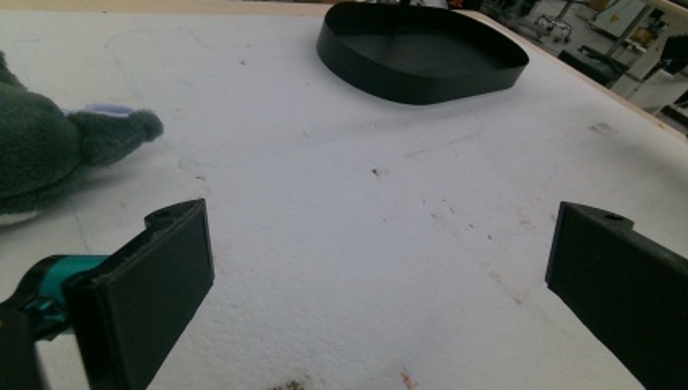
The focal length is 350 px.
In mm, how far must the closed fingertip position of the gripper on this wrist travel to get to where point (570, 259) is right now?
54

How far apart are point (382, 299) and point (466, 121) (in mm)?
230

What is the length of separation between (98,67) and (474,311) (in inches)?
11.59

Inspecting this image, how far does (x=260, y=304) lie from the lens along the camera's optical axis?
16.2 cm

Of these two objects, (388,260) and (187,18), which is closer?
(388,260)

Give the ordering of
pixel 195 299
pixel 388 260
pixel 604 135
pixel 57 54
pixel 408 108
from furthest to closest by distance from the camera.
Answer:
pixel 604 135 → pixel 408 108 → pixel 57 54 → pixel 388 260 → pixel 195 299

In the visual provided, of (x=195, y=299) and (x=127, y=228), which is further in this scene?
(x=127, y=228)

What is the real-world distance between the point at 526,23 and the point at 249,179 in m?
3.572

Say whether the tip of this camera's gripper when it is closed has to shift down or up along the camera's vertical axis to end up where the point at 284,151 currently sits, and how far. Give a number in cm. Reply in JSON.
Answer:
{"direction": "up", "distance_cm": 3.7}

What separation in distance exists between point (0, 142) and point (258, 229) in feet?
0.354

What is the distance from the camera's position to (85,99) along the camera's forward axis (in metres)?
0.221

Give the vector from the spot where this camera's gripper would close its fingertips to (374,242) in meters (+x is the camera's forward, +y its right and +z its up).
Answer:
(0.092, 0.008, -0.020)

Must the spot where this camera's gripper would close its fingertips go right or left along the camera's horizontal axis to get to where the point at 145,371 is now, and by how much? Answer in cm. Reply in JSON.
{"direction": "left", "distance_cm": 4.4}

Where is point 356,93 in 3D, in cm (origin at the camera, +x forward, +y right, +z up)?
(32.1, 1.1, 9.3)

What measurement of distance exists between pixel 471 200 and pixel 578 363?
116mm

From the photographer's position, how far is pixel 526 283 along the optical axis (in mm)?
217

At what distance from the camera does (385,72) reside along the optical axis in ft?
1.013

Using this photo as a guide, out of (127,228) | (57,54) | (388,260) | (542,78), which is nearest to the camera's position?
(127,228)

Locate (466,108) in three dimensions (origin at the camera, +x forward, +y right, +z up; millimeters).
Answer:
(364, 127, 90)

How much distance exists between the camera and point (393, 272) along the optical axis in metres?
0.195

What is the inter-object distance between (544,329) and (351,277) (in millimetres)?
114

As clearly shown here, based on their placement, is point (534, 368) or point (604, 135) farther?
point (604, 135)

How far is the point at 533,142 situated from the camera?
354 millimetres

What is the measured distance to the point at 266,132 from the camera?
0.813 ft

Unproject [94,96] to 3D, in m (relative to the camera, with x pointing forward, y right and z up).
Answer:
(0.226, -0.161, 0.064)

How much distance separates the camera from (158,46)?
286 mm

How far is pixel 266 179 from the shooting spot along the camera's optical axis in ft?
0.711
